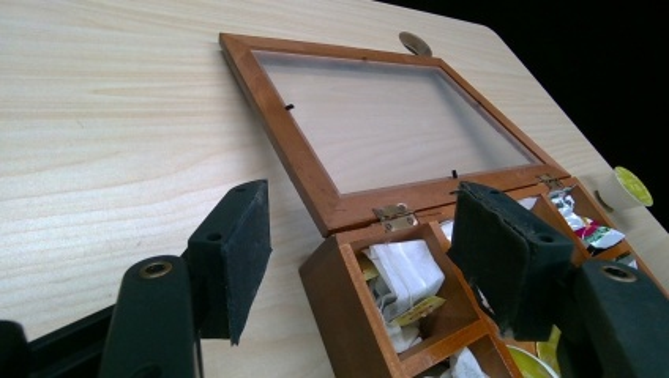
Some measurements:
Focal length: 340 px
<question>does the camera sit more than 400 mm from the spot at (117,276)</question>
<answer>nope</answer>
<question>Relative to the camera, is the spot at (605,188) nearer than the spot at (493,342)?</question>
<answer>nope</answer>
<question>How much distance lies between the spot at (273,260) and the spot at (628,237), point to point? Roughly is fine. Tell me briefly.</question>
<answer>approx 424 mm</answer>
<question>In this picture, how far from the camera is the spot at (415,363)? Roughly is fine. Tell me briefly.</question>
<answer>Roughly 145 mm.</answer>
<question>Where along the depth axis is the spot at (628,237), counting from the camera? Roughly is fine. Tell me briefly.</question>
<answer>394 mm, roughly.</answer>
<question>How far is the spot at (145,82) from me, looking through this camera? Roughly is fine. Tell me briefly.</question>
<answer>Roughly 227 mm from the viewpoint.</answer>
